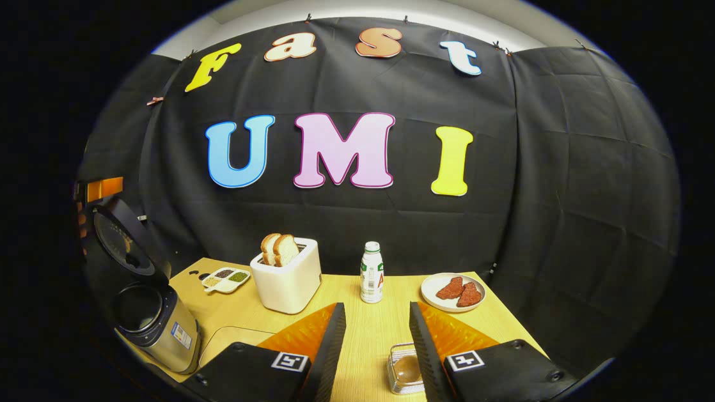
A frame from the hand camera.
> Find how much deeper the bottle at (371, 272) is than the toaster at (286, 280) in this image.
74mm
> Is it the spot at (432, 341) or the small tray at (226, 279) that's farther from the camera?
the small tray at (226, 279)
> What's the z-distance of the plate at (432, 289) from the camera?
564mm
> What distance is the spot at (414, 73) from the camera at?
699mm
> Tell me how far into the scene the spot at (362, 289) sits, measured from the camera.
534mm
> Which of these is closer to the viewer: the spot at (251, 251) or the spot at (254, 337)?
the spot at (254, 337)
